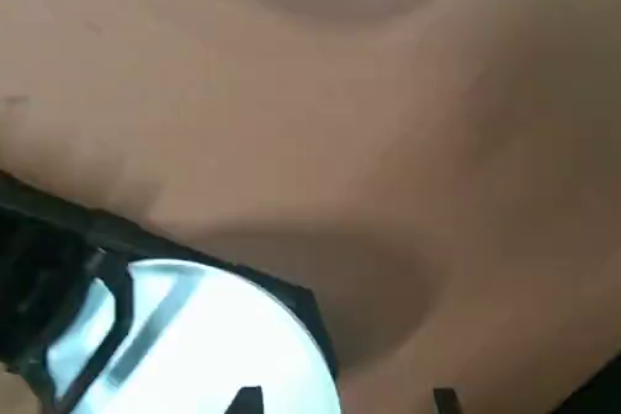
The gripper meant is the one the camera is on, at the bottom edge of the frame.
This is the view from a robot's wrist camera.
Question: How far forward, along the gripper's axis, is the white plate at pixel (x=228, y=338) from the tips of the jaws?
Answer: 5.5 inches.

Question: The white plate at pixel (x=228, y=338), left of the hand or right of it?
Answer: Left.

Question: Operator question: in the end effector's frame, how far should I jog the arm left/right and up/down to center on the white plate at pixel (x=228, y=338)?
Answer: Left: 3.3 inches / down: 1.0 inches.

